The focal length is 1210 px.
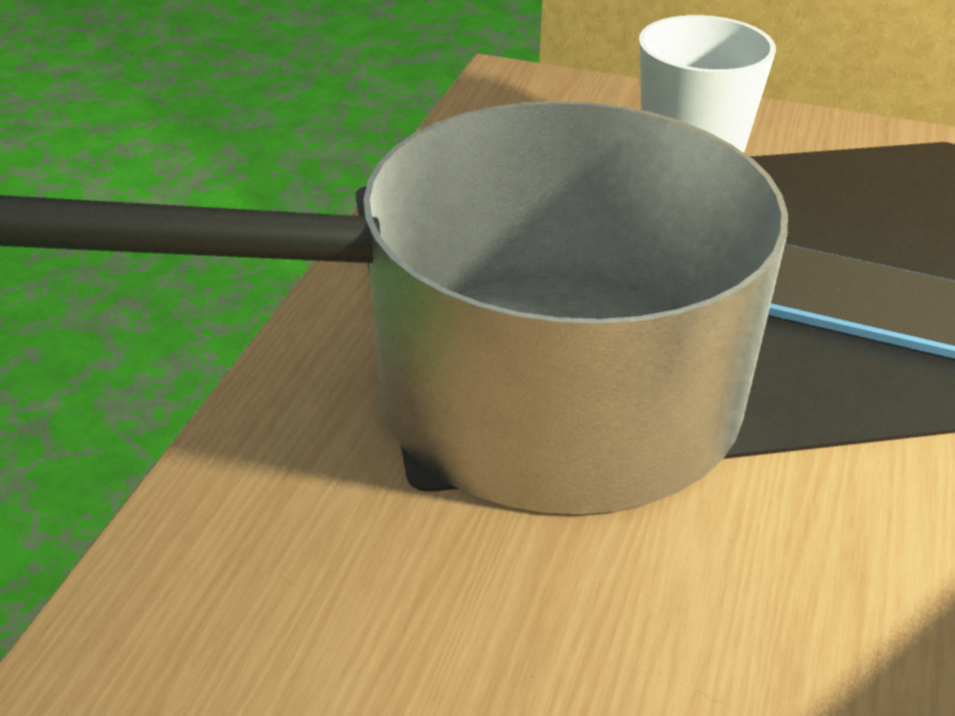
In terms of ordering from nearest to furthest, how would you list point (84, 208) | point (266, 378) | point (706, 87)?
point (84, 208), point (266, 378), point (706, 87)

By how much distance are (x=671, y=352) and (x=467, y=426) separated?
10.1 cm

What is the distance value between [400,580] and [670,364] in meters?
0.154

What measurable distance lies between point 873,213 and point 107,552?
520mm

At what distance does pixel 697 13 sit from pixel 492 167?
56.9 centimetres

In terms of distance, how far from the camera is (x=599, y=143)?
662mm

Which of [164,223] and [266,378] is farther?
[266,378]

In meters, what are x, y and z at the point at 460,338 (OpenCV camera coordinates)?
(-0.008, -0.008, 0.522)

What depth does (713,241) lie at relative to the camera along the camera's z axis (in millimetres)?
649

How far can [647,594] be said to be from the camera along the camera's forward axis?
1.761 feet

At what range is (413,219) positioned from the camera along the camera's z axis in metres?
0.644

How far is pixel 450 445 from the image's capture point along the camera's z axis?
56.8 centimetres

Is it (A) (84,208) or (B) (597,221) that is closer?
(A) (84,208)

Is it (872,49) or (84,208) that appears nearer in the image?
(84,208)

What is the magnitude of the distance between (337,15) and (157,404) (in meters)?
1.337

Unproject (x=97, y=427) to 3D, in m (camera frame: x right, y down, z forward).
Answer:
(-0.508, 0.092, 1.616)

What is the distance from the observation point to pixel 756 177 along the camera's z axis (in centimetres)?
60.0

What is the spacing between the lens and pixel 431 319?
1.732 feet

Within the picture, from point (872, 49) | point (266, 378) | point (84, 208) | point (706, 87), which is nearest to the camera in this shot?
point (84, 208)

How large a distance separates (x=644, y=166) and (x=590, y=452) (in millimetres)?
192

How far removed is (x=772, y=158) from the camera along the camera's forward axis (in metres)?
0.841

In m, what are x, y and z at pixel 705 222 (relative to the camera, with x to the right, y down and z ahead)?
(0.123, -0.073, 0.649)

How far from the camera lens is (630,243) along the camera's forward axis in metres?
0.691
